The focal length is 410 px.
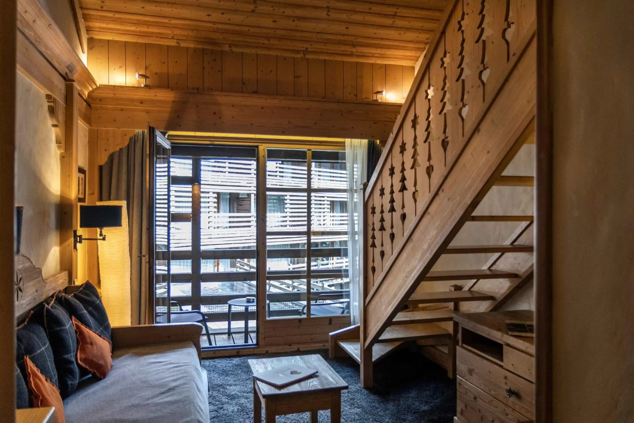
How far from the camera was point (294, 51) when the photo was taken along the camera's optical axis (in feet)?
14.3

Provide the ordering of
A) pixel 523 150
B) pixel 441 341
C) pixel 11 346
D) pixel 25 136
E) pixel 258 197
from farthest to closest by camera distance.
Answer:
pixel 258 197
pixel 441 341
pixel 523 150
pixel 25 136
pixel 11 346

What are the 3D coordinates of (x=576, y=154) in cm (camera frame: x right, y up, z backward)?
(44, 10, -70)

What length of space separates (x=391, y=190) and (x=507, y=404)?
60.1 inches

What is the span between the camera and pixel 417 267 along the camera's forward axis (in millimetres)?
2670

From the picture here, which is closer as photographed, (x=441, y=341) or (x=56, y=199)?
(x=56, y=199)

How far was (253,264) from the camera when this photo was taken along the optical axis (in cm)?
515

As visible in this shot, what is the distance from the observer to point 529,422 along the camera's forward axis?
212cm

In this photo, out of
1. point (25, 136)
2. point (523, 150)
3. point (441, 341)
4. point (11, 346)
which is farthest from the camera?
point (441, 341)

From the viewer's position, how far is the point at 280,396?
224 centimetres

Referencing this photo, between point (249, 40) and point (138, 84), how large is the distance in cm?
117

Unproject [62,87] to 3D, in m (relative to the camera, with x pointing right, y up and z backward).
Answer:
(-1.90, 0.93, -3.09)

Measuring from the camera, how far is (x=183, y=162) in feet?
15.2

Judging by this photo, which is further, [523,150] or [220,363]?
[220,363]

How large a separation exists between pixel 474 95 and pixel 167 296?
3.24 m

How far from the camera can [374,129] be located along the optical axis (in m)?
4.56

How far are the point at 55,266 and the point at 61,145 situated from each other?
879mm

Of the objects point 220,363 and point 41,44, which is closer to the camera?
point 41,44

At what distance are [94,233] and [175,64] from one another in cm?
181

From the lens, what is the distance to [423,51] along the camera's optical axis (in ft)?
15.0

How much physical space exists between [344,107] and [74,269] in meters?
2.97

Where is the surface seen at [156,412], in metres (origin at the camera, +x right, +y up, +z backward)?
(-0.81, -1.01, -2.08)

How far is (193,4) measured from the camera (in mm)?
3730
